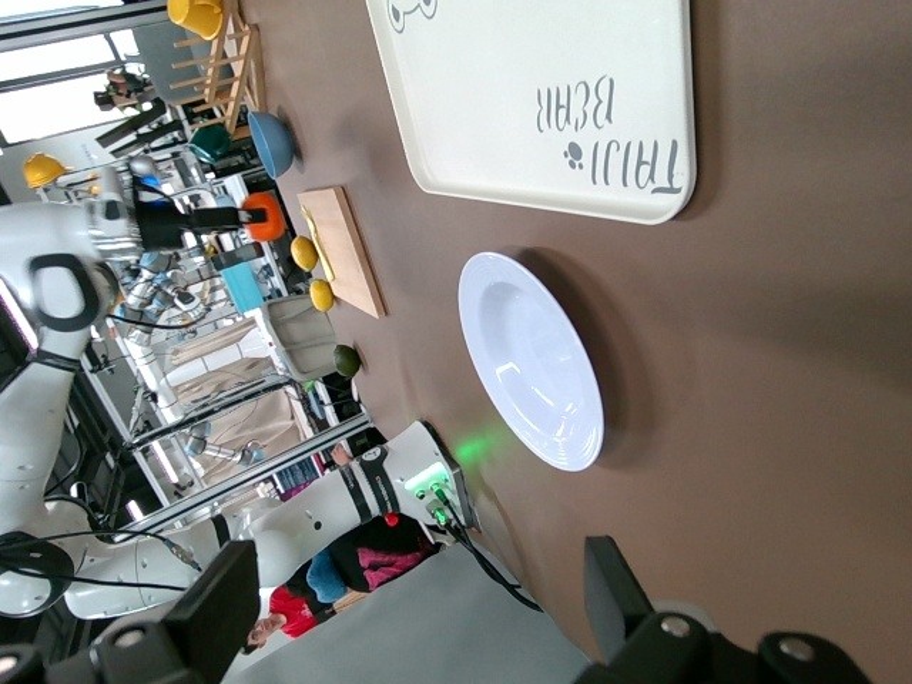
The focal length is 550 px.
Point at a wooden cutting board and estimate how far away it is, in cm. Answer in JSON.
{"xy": [324, 207], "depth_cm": 102.2}
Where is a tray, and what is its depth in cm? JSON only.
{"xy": [546, 106], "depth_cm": 38.7}
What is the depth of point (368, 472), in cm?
99.0
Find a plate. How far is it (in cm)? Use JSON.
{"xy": [527, 352], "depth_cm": 55.0}
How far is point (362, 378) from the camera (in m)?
1.498
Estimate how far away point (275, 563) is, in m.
0.893
